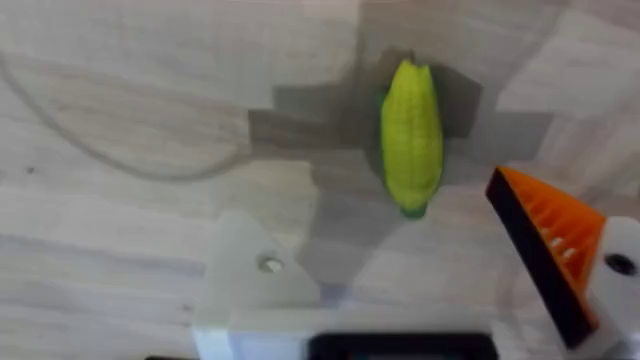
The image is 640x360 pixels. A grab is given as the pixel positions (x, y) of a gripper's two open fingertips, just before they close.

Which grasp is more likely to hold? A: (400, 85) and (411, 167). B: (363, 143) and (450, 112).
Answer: B

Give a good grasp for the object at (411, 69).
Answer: [[361, 151], [456, 134]]

